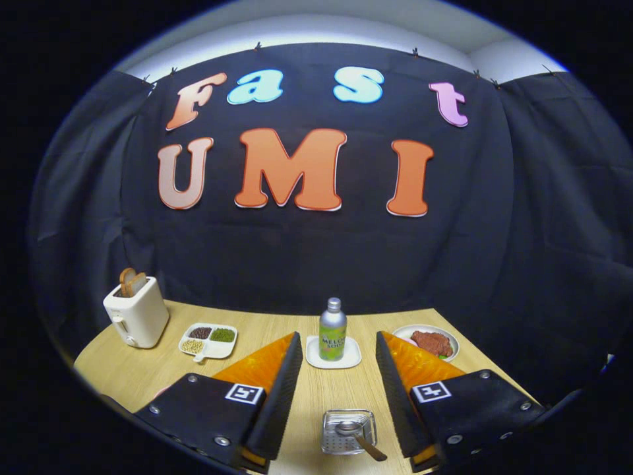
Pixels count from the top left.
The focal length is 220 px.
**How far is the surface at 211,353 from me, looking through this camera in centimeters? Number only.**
43

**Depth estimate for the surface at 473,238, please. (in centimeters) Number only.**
68

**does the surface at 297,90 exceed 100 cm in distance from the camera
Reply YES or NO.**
NO

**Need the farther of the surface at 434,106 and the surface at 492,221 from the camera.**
surface at 492,221

